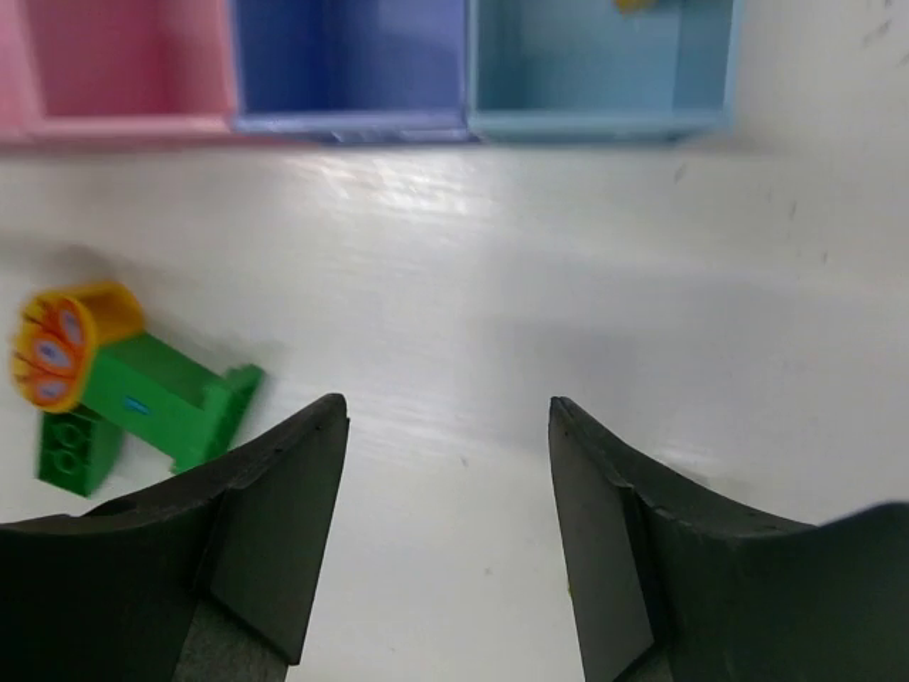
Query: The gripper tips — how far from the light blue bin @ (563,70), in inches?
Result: 5.9in
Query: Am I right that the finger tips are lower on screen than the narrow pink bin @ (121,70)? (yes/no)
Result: yes
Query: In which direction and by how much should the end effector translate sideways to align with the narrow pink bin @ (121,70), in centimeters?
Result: 13.2cm to the left
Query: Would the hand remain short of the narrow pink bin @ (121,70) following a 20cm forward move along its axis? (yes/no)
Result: no
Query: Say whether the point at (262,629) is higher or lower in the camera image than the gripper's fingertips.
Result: lower
